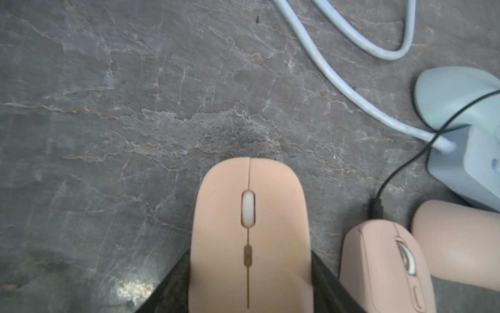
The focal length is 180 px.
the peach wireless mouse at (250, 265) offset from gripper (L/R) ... Right 0.001 m.
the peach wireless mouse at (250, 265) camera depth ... 0.074 m.
